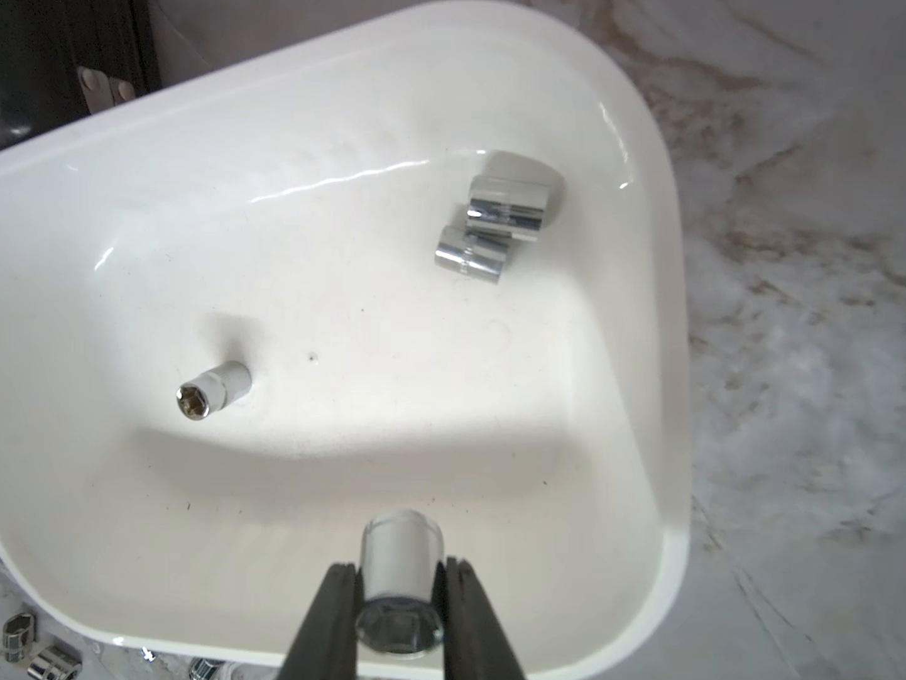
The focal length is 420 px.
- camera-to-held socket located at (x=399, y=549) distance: 9.0 cm
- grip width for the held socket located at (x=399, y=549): 1.4 cm
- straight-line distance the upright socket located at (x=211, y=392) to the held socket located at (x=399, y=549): 11.3 cm
